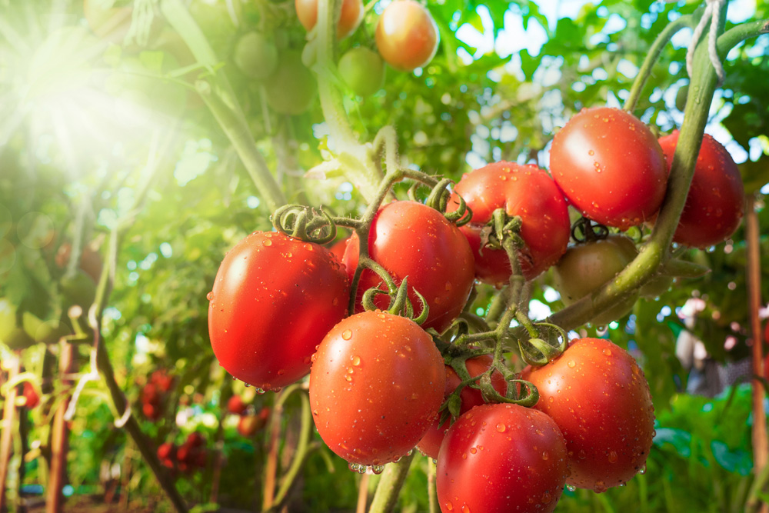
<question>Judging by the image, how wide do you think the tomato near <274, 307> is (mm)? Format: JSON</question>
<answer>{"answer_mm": 54}</answer>
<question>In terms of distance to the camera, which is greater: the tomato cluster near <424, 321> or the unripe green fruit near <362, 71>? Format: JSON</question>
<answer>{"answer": "unripe green fruit"}</answer>
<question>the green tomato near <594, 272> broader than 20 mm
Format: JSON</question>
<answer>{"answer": true}</answer>
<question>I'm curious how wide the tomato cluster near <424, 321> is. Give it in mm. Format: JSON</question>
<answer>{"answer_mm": 232}</answer>
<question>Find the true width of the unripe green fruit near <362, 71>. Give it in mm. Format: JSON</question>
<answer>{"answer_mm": 41}</answer>
